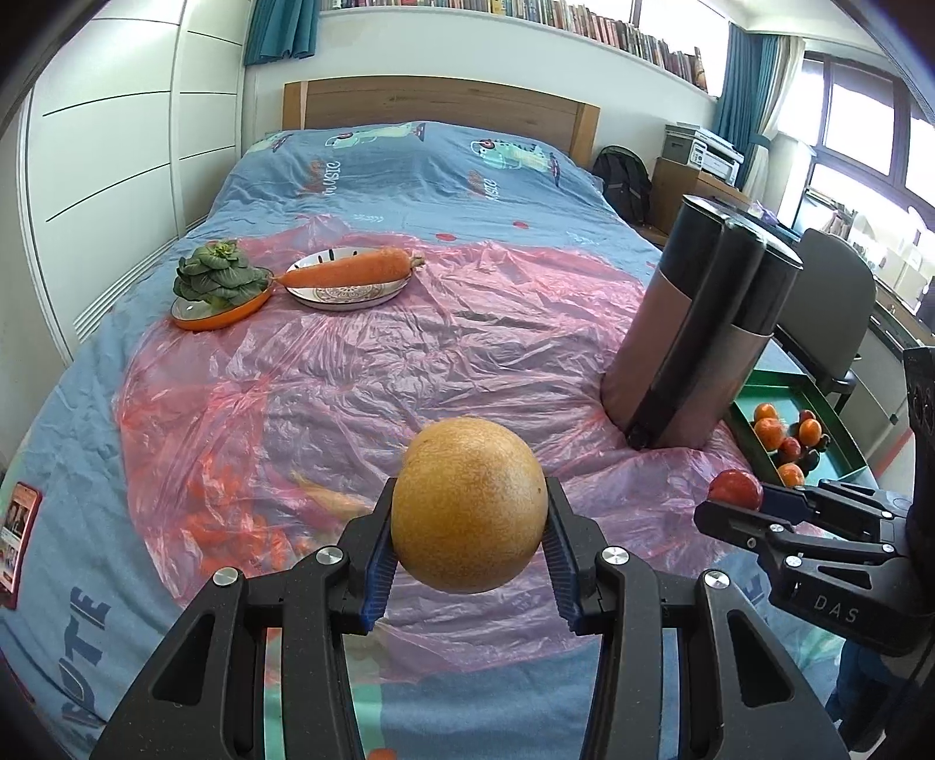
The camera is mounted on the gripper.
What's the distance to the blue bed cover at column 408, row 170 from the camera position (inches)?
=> It's 38.3 in away.
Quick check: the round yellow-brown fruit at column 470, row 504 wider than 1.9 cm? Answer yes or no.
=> yes
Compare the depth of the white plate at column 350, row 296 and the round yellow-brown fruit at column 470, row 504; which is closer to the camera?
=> The round yellow-brown fruit, I think.
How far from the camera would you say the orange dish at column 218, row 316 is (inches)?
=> Depth: 14.9 in.
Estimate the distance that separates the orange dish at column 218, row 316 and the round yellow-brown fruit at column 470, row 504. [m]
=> My estimate is 0.461 m.
